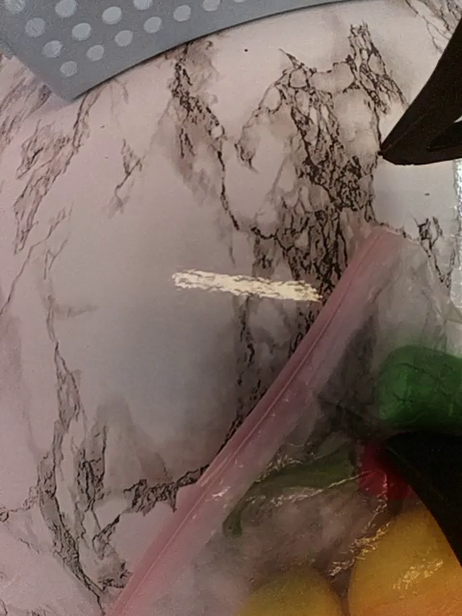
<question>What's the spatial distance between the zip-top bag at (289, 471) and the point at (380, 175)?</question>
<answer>approx. 125 mm</answer>
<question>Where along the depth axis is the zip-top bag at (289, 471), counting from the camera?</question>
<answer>approx. 114 mm</answer>
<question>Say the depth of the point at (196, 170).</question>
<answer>approx. 126 mm</answer>
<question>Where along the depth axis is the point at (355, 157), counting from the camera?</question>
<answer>approx. 121 mm</answer>
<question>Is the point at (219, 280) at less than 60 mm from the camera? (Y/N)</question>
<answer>N</answer>
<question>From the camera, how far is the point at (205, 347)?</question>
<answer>approx. 120 mm</answer>
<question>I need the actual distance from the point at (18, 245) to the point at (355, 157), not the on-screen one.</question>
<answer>approx. 159 mm</answer>
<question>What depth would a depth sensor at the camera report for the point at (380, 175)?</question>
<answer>approx. 120 mm</answer>
